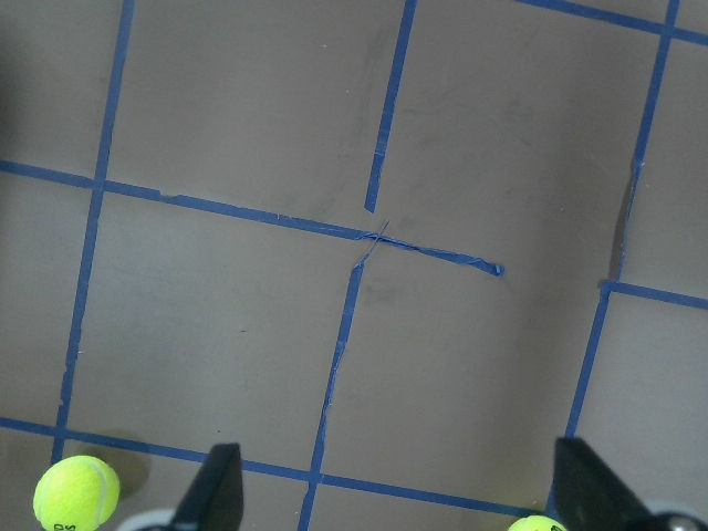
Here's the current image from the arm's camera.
Say the depth of pixel <457, 445>. In inches, please.
Answer: ~20.0 inches.
I want to know how far pixel <533, 469> is from the camera. In inches, please.
Answer: ~20.2 inches.
Check if pixel <217, 481> is closer to camera than pixel <379, 139>. Reply YES or NO.
Answer: YES.
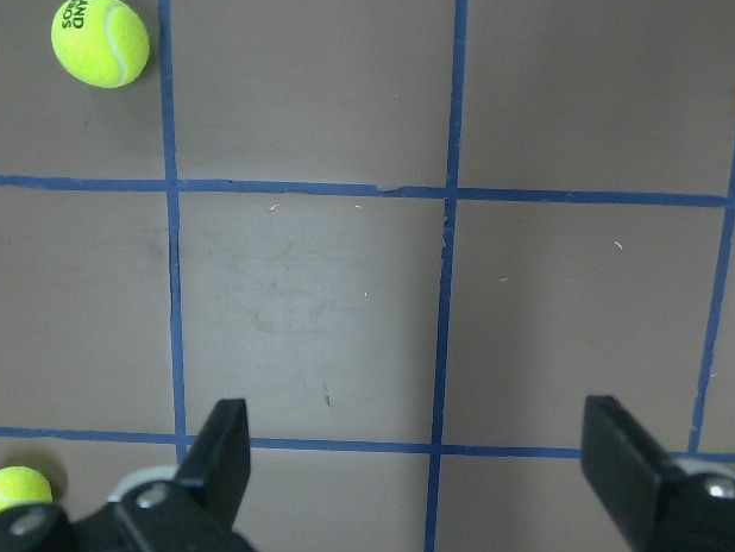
Say the depth of pixel <253, 361>. In inches, please.
Answer: ~20.3 inches.
I want to know how far pixel <704, 242> is from the camera. In inches, please.
Answer: ~19.0 inches.
